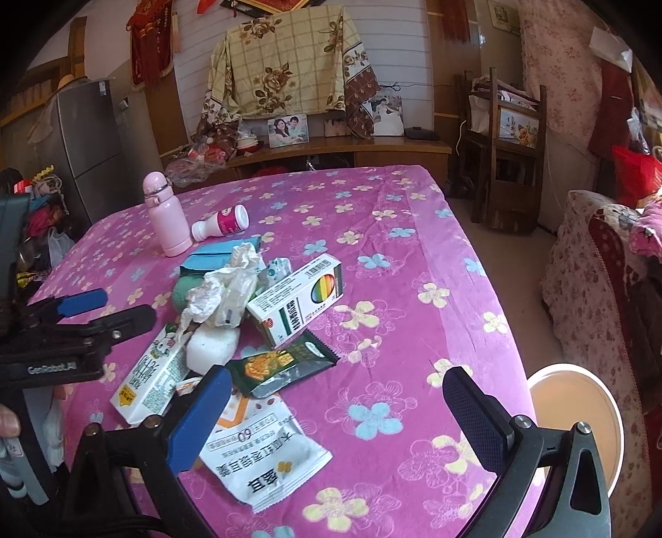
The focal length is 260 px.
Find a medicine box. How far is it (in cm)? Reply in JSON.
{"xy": [298, 302], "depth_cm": 24.1}
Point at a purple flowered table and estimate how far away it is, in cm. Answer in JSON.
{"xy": [406, 231], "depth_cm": 39.5}
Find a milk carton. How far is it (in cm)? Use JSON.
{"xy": [151, 372], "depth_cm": 18.8}
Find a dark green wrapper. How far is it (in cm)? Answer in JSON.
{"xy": [281, 366], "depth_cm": 19.6}
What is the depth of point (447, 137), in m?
1.312
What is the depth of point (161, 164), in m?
1.538
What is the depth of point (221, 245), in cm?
31.2
